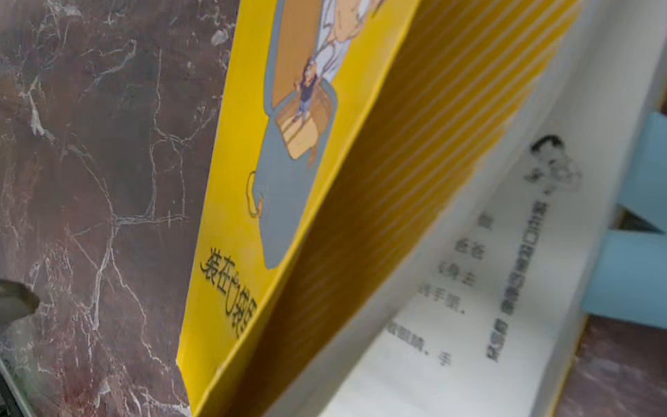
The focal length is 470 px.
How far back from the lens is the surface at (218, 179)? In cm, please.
The surface at (218, 179) sits about 21.8cm away.

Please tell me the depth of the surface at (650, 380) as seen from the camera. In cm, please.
Its depth is about 13.3cm.

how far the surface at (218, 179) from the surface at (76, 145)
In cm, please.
~18.7cm

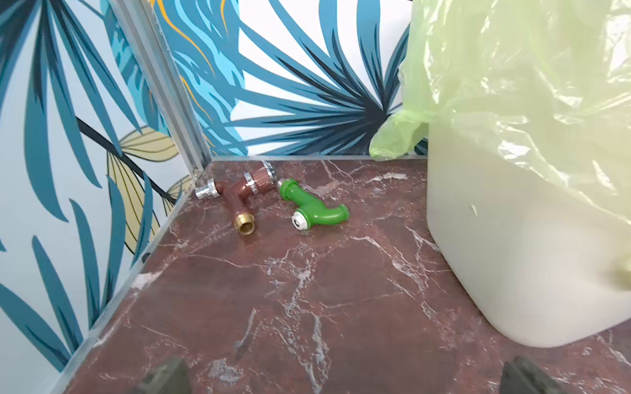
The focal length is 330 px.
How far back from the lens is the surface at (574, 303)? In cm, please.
The surface at (574, 303) sits about 20.9cm away.

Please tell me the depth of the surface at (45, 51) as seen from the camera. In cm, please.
Its depth is about 34.9cm.

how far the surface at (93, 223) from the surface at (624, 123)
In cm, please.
~48.3cm

